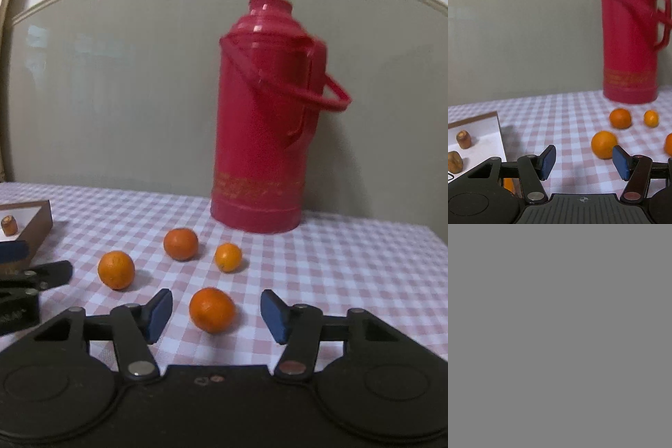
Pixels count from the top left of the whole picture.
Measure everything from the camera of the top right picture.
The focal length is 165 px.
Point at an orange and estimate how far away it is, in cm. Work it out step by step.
Location: (603, 147)
Edges: (597, 157), (609, 131)
Size in pixels = sqrt((609 - 597)^2 + (157 - 131)^2) = 29 px
Physical size: about 3.9 cm
Distance = focal length * physical size / size in pixels = 165 * 3.9 / 29 = 22.2 cm
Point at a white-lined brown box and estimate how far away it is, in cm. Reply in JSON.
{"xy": [495, 114], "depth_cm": 28.1}
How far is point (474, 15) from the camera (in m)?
0.382
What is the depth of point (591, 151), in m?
0.243
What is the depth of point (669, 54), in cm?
50.5
